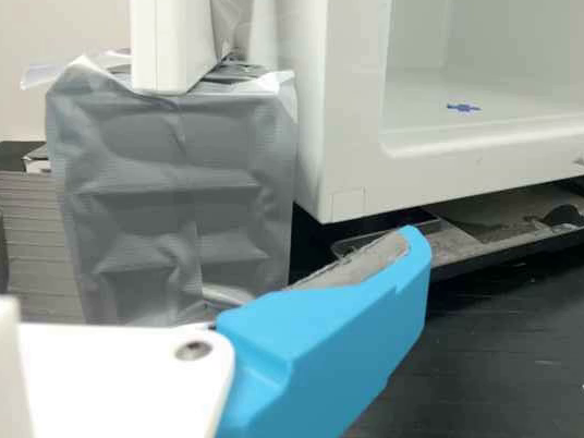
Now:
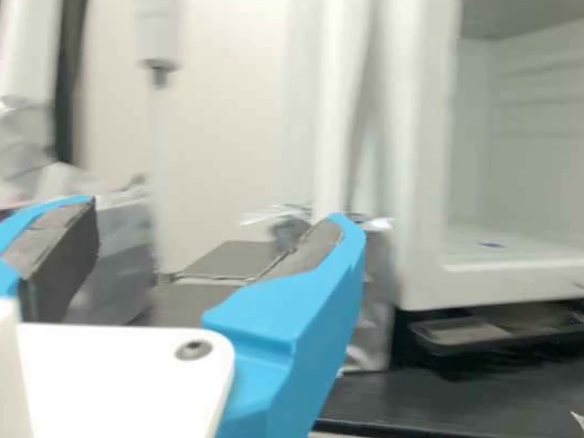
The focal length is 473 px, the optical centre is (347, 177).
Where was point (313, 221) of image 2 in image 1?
[131, 84]
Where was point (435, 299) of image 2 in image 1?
[372, 201]
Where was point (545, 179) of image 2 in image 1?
[536, 11]
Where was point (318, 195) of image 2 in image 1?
[137, 31]
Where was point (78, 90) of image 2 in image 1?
out of view
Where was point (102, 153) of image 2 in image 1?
out of view
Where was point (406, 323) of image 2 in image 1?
[330, 243]
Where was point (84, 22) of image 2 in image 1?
out of view
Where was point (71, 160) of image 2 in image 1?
out of view
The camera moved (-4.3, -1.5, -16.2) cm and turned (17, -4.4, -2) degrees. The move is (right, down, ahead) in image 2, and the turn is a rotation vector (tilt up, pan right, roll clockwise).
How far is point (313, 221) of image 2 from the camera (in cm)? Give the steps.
Same point in image 1: (131, 84)
Lens distortion: small
Corrected for the turn = (131, 84) rotated by (-17, 4.4, 2) degrees = (177, 220)
Shift in x = 177 - 313 = -136 px
Pixels from centre = 177 - 347 = -170 px
Depth = (focal length × move right - pixels from centre × move ahead) / shift = (473 × (-4.3) - (-170) × (-16.2)) / (-136) = (-2033.9 - 2754) / (-136) = -4787.9 / (-136) = 35.2 cm
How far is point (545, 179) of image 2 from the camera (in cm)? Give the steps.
Same point in image 1: (536, 11)
Lens distortion: small
Corrected for the turn = (536, 11) rotated by (-17, 4.4, 2) degrees = (571, 162)
Shift in x = 571 - 545 = 26 px
Pixels from centre = 571 - 347 = 224 px
Depth = (focal length × move right - pixels from centre × move ahead) / shift = (473 × (-4.3) - 224 × (-16.2)) / 26 = (-2033.9 - (-3628.8)) / 26 = 1594.9 / 26 = 61.3 cm
